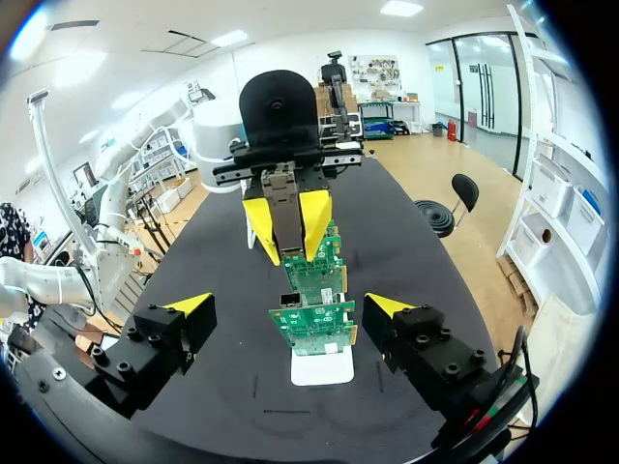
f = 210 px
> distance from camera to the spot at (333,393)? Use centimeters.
18.2
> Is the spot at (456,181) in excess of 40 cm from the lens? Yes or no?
yes
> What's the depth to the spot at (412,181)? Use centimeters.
203.5
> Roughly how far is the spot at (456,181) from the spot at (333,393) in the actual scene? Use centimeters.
117.0
